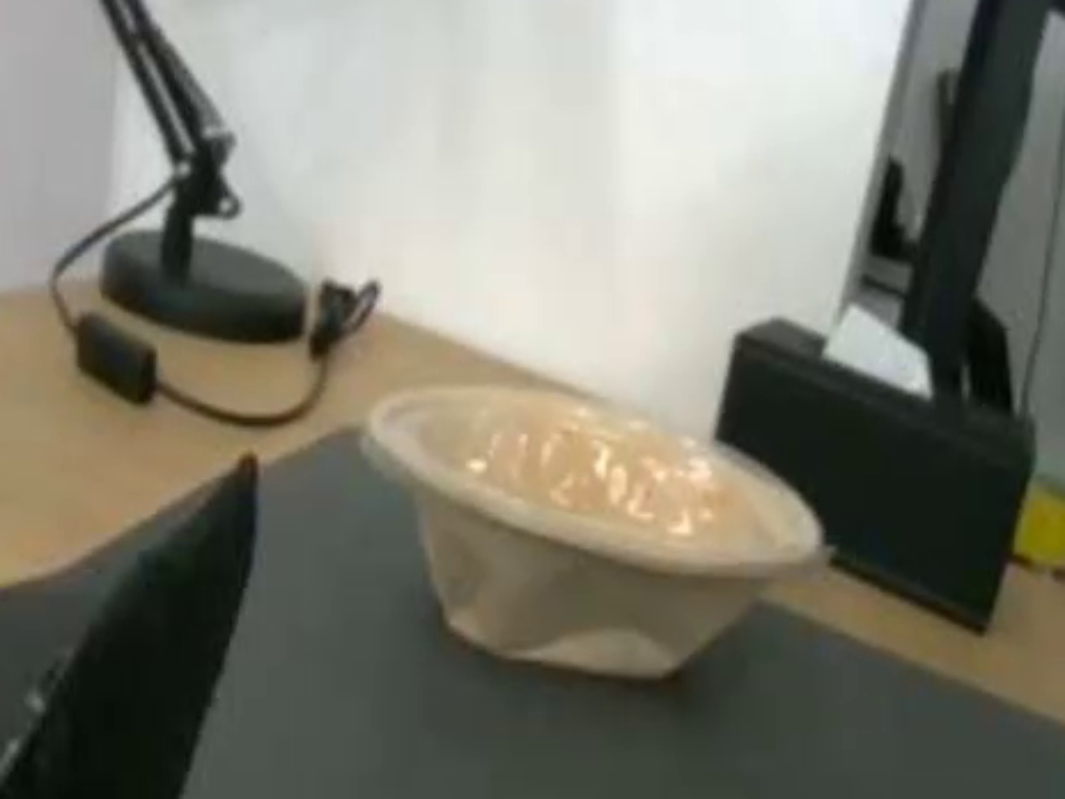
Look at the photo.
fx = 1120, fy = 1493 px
(1) What's the shallow beige pulp bowl located at [600, 540]'s width? No need to be exact.
Solution: 16 cm
(2) Tell me the distance between the shallow beige pulp bowl located at [600, 540] and the desk lamp located at [187, 283]. No need to be exact.
Solution: 45 cm
(3) Report the depth value at the desk lamp located at [187, 283]. No need to be exact.
Solution: 78 cm
(4) What's the camera's distance to the shallow beige pulp bowl located at [600, 540]? No need to be exact.
Solution: 45 cm
